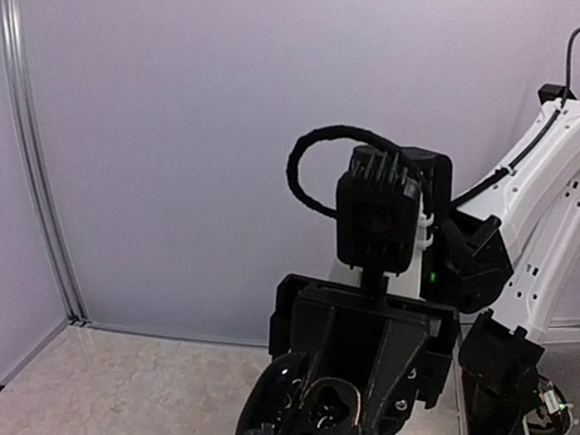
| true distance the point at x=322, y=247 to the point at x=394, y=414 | 18.9 inches |
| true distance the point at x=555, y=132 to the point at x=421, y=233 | 9.5 inches |
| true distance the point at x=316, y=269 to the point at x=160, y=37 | 17.2 inches |
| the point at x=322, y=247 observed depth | 26.8 inches |
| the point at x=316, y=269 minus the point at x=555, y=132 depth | 13.6 inches |
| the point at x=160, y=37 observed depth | 24.5 inches |
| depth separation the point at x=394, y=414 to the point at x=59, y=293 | 24.3 inches |
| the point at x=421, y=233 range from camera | 8.3 inches |
